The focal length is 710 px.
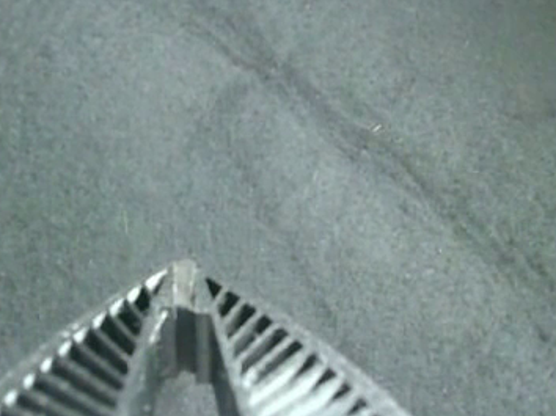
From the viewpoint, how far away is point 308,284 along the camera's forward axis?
179 millimetres

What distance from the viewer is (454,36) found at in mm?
225

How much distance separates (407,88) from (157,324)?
12.5cm

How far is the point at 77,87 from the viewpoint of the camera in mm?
175

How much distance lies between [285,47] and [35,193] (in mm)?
81

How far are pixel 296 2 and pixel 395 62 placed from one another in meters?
0.034

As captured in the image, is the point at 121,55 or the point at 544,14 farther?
the point at 544,14

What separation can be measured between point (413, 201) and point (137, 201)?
0.077m

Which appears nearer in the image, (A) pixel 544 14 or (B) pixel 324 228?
(B) pixel 324 228

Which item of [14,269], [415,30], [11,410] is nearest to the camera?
[11,410]

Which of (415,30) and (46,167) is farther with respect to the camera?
(415,30)

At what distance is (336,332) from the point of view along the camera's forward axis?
0.178 m

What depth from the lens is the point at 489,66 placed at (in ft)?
0.741

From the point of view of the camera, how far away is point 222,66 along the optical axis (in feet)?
0.626

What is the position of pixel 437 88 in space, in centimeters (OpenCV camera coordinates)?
(4.8, -3.6, 21.5)

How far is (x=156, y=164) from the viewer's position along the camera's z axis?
175 mm

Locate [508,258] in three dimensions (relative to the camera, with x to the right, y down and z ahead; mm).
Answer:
(65, 14, 204)

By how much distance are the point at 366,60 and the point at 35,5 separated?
9.3cm

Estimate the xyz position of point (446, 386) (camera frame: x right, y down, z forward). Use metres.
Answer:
(0.043, 0.045, 0.184)

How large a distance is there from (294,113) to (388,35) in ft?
0.145

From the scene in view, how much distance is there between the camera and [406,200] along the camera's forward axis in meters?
0.198

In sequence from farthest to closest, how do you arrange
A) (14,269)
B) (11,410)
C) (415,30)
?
(415,30) → (14,269) → (11,410)

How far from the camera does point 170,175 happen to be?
0.576ft
